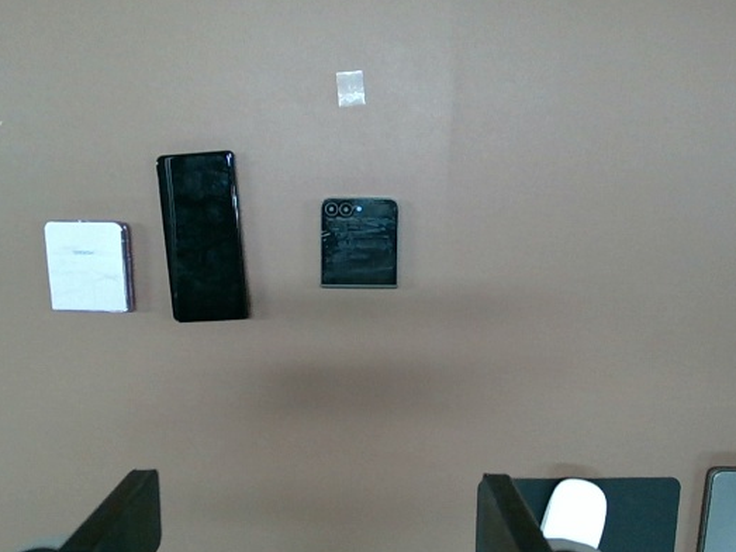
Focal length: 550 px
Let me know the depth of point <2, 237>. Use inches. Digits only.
20.2
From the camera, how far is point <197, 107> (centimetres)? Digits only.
49.6
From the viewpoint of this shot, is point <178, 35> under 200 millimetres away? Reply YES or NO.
NO.
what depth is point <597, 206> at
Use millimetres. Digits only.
511
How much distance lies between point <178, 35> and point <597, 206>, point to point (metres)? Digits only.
0.414
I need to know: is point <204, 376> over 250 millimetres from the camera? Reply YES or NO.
YES.
